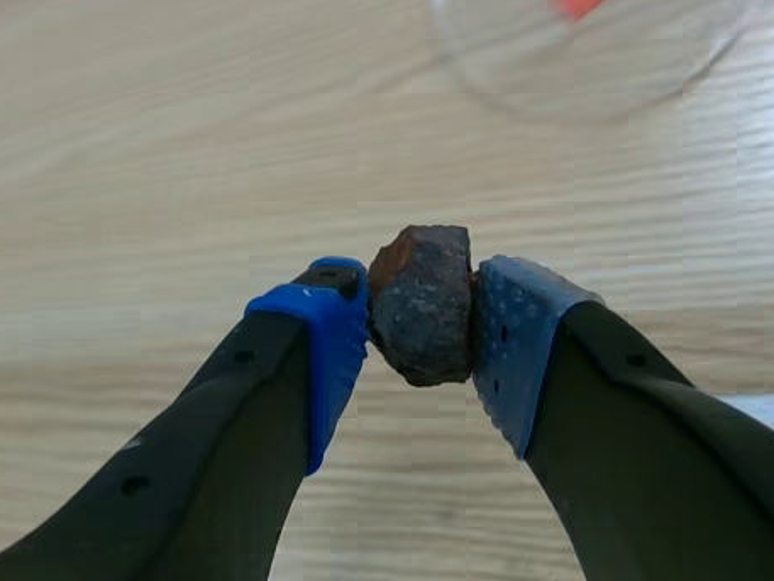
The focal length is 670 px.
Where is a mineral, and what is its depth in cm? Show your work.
Location: (420, 302)
Edges: (420, 226), (420, 387)
Span in the image = 387 - 226 = 161 px
True span ≈ 3.4 cm
Depth = focal length * true span / span in the image = 670 * 3.4 / 161 = 14.1 cm
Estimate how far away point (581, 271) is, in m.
0.181
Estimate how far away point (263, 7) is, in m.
0.242
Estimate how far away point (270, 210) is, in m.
0.225
